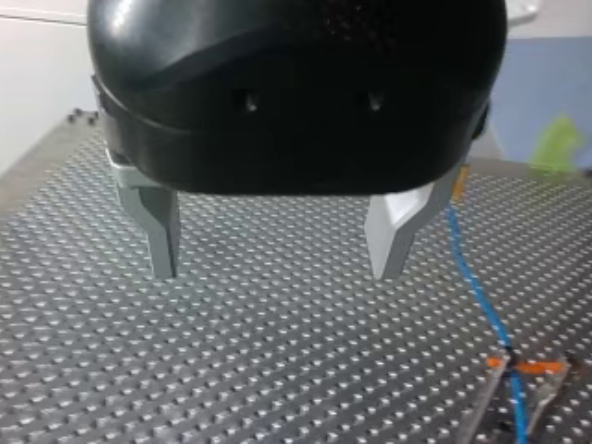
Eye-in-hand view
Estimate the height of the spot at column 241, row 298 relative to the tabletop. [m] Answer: Roughly 0.000m
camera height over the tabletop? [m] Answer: Roughly 0.322m
